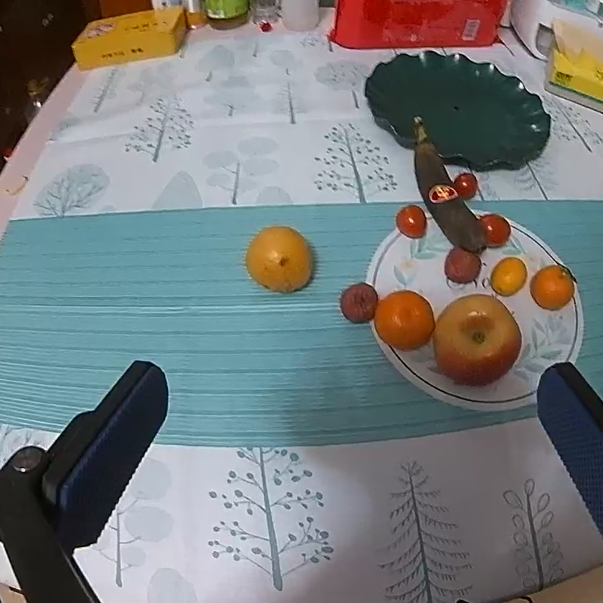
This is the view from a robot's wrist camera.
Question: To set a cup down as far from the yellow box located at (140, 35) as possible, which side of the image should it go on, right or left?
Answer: right

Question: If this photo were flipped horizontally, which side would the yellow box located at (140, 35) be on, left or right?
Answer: right

